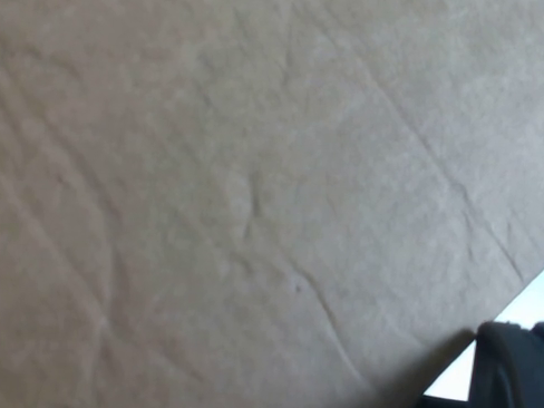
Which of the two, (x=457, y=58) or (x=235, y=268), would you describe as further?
(x=457, y=58)

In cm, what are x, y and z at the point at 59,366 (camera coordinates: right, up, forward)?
(-1.9, -1.4, 6.0)

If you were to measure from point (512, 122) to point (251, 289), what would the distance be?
0.165ft

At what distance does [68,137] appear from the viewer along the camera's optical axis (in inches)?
2.68

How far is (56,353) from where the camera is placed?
60 millimetres

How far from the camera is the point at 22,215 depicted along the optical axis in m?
0.063

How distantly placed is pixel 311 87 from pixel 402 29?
20mm

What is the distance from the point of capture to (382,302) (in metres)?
0.077

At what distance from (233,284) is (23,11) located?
0.036 m

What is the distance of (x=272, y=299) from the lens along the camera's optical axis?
0.071 m

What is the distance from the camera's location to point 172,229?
0.226ft

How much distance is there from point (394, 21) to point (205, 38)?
0.030 m

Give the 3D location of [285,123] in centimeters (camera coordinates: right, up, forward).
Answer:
(0.2, 1.0, 8.0)

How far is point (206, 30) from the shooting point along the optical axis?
8.1 centimetres

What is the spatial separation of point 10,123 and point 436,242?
5.0 centimetres

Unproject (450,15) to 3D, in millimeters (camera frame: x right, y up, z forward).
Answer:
(26, 28, 101)

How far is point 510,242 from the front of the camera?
0.089m

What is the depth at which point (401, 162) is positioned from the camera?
0.282ft
